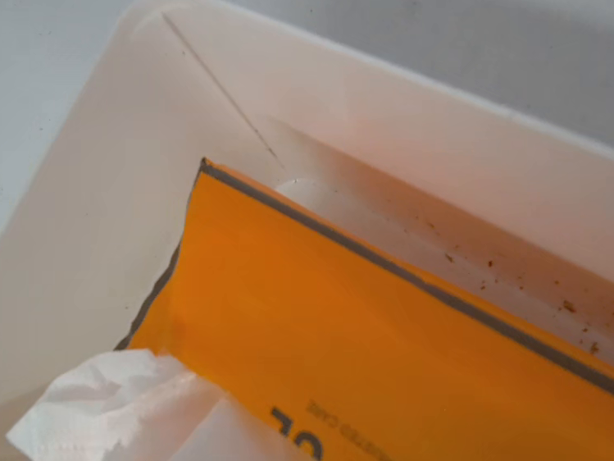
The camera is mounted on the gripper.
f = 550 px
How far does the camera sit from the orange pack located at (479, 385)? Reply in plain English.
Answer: About 10.1 cm.
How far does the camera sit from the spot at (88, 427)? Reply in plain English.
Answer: About 10.7 cm.
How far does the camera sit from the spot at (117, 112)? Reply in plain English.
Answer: About 13.7 cm.
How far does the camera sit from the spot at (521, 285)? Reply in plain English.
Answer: About 17.1 cm.
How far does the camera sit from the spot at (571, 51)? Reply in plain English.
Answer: About 19.0 cm.
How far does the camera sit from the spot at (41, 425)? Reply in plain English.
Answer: About 11.1 cm.
